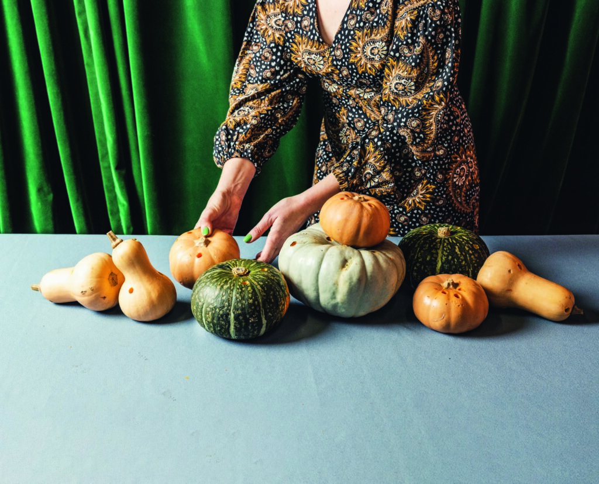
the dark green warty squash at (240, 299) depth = 137 cm
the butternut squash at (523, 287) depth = 147 cm
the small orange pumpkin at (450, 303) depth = 141 cm
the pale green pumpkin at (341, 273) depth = 142 cm
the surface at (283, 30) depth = 185 cm
